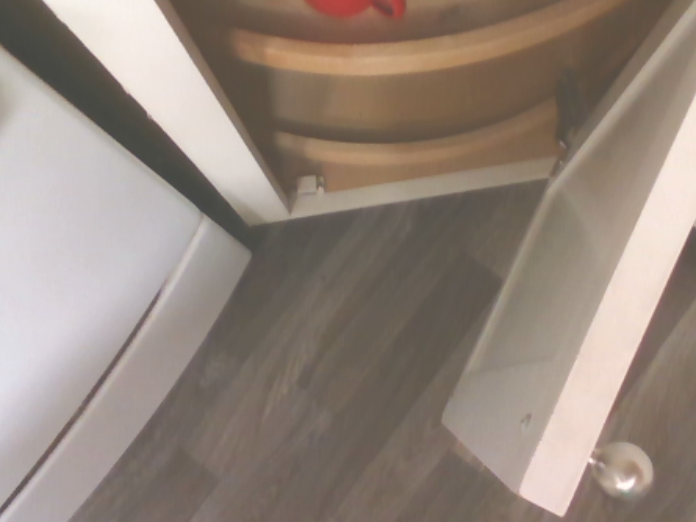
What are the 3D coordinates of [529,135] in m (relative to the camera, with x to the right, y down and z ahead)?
(0.197, -0.137, 1.022)

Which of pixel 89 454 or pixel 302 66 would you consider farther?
pixel 89 454

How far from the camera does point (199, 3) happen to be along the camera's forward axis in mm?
755

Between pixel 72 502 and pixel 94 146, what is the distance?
487mm

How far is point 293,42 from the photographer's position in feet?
2.395

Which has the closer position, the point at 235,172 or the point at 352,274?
the point at 235,172

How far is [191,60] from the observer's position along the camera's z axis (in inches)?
23.21

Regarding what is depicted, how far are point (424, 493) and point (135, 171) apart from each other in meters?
0.593

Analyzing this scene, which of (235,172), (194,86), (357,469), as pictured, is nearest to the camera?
(194,86)

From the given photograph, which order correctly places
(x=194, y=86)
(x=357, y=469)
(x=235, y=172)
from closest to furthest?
(x=194, y=86) < (x=235, y=172) < (x=357, y=469)

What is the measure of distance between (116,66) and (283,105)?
1.437ft

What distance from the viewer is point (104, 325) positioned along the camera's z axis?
0.790 m

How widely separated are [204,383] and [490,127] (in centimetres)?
45.2

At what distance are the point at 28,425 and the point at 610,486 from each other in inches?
25.94

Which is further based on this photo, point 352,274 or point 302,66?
point 352,274

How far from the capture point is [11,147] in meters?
0.535

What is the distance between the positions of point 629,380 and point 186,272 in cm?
54.5

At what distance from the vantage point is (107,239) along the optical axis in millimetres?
710

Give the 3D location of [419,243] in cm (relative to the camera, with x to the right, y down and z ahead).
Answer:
(8.7, -2.2, 114.1)

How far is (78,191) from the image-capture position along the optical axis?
2.071 ft

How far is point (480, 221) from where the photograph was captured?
1.140 m

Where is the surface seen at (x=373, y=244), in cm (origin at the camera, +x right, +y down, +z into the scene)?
(3.0, -2.0, 114.4)

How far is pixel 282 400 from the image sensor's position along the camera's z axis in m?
1.133
